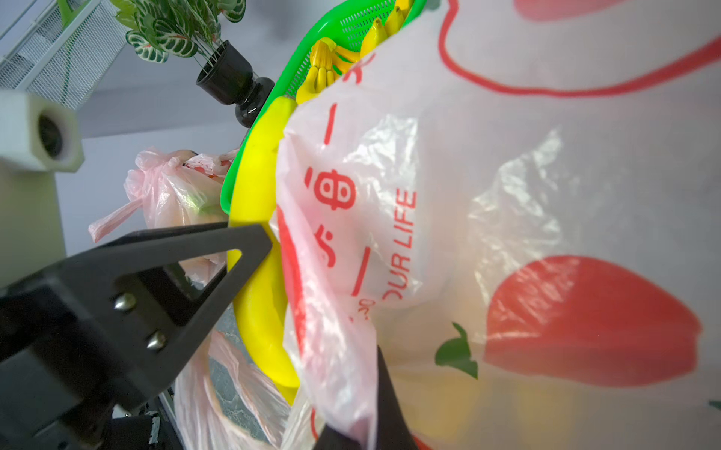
Prompt: How far into the scene is pixel (159, 190), counting from the camera in cm? Write numbers in words.
Response: forty-one centimetres

Prompt: How much distance separates the camera from pixel (164, 44) in cm? Write numbers in words.
Response: thirty-eight centimetres

Prompt: What's the camera's distance to pixel (160, 363) in cm? Write numbers in words.
Response: ten centimetres

Prompt: Give the depth of pixel (307, 392) relative to the camera. Answer in cm. Write numbers in words.
Response: seven centimetres

Prompt: Checking: how far is pixel (80, 89) from my camera right now in cm? Write numbers in words.
Response: forty-three centimetres

Prompt: Can you estimate how far pixel (307, 392) is from pixel (80, 89) in cm? Write numbers in words.
Response: sixty-four centimetres

Prompt: Pixel (314, 65) is how far from the camera in cm? Write numbers in words.
Response: forty-one centimetres

